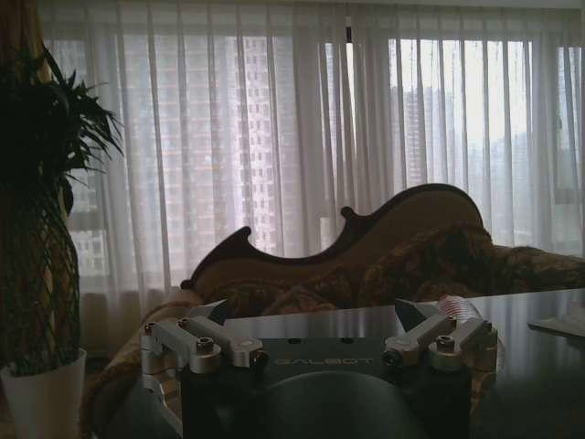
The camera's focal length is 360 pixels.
true distance the point at 559,38 to the point at 481,144: 1.04 meters
depth reading for the point at 274,107: 2.45 meters
the point at 546,224 range from camera: 2.82 meters
d(the point at 445,157, the point at 355,96): 0.82 meters
the point at 546,224–the point at 131,292 distance: 3.14 meters
